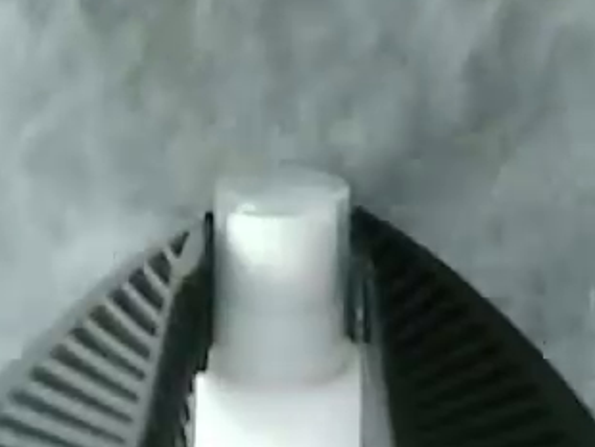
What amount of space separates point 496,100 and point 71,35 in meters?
0.057

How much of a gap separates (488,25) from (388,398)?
4.9 centimetres

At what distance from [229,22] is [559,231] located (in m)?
0.055

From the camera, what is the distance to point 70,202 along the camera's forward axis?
4.89 inches

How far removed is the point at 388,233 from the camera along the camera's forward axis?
0.123 meters

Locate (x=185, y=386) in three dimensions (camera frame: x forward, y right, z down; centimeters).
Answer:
(10.8, -1.4, 2.0)

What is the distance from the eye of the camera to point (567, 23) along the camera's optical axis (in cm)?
11.0

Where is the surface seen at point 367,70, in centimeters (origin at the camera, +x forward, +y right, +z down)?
(11.3, 0.9, -2.0)

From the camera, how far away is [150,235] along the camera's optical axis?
0.414 ft

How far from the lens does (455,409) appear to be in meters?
0.094

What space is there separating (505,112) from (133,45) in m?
0.051

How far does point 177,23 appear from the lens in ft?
0.367

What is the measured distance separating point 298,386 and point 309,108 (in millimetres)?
39

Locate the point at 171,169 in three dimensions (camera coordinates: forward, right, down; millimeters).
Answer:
(121, -18, -8)

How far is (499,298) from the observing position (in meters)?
0.129

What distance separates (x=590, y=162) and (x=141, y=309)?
64 millimetres

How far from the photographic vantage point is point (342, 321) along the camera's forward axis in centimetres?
12.5

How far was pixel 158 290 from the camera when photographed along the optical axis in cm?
11.3
